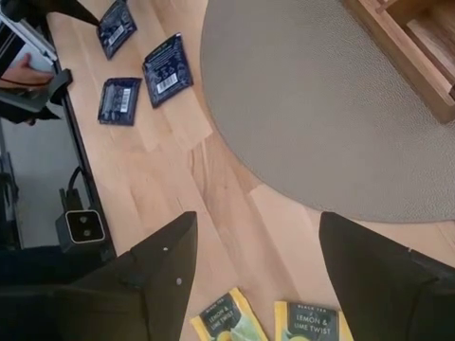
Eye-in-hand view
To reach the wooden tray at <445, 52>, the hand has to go right.
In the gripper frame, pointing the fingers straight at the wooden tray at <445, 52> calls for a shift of 14.5cm to the right and 6.0cm up.
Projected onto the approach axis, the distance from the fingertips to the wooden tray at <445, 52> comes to 14.4cm.
